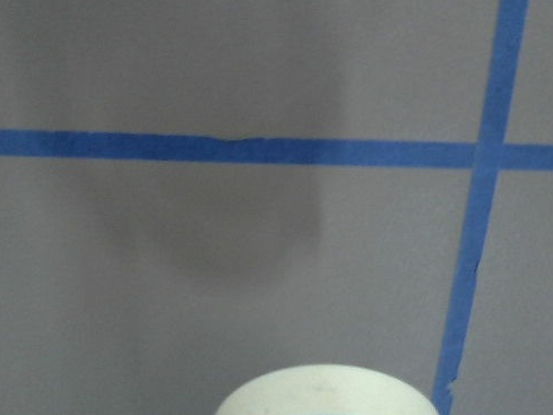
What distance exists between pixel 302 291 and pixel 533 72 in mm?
123

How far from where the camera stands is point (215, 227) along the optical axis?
0.699 feet

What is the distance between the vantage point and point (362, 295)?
224 millimetres

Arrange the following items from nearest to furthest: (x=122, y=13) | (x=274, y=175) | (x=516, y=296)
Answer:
(x=122, y=13)
(x=274, y=175)
(x=516, y=296)

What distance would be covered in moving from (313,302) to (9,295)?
129 mm

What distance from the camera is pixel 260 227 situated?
21.3cm

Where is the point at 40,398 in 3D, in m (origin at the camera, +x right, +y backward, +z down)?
(-0.109, -0.246, 0.088)

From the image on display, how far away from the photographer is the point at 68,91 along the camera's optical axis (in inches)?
7.57

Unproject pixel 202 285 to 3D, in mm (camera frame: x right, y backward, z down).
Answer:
(-31, -223, 33)

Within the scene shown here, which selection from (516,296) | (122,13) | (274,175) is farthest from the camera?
(516,296)

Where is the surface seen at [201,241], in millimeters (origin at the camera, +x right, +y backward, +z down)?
(-30, -215, 14)

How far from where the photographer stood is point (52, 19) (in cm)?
18.3

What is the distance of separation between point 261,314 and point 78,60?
0.410 feet

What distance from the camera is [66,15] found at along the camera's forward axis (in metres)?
0.18

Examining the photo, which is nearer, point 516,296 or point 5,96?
point 5,96

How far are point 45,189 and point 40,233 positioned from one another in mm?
20

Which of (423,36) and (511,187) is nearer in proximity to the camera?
(423,36)

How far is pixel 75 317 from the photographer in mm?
230

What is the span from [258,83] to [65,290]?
0.12 m

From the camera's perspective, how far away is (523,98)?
19.2 centimetres

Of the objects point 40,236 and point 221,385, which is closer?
point 40,236

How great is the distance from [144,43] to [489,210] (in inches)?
5.79

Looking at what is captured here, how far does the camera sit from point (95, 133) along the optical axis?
19.8 centimetres
